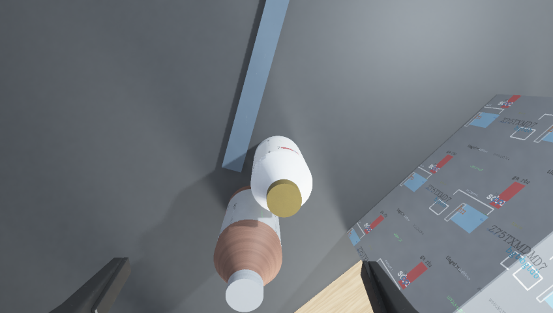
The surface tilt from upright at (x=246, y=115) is 90 deg.
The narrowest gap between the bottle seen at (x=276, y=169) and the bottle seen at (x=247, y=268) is 0.012 meters.
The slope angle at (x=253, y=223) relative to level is 90 deg.
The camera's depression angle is 77 deg.
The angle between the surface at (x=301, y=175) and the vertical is 30 deg.
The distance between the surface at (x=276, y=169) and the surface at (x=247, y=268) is 0.088 meters.
